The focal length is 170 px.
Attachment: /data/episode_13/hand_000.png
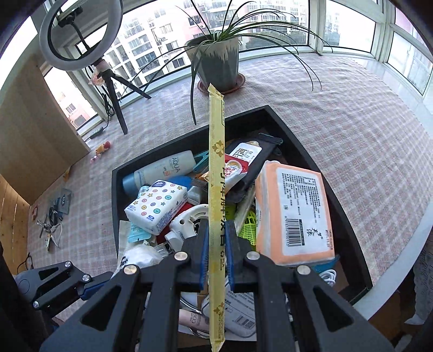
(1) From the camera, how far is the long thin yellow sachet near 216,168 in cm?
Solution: ~12.1 cm
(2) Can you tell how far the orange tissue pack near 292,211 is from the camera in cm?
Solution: ~14.8 cm
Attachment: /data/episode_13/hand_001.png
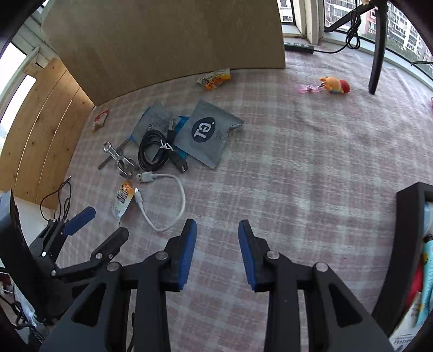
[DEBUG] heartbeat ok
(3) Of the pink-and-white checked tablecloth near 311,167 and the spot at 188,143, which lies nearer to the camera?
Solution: the pink-and-white checked tablecloth near 311,167
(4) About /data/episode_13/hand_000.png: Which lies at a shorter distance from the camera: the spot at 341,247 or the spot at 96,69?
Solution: the spot at 341,247
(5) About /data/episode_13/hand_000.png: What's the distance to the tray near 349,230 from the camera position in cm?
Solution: ~15.4 cm
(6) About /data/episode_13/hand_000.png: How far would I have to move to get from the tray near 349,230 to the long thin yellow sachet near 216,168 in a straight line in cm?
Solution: ~18.5 cm
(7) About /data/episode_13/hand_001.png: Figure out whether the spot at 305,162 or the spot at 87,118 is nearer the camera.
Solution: the spot at 305,162
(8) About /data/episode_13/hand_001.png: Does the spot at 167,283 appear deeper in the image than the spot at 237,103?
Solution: no
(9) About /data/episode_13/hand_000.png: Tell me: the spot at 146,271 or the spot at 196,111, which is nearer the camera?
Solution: the spot at 146,271
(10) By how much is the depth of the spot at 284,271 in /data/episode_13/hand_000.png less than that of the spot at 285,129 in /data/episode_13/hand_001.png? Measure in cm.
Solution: 11.1 cm
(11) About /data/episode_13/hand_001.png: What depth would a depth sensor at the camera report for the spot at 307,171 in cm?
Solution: ~15.7 cm
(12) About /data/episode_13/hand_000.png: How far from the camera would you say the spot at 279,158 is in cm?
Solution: ~26.6 cm
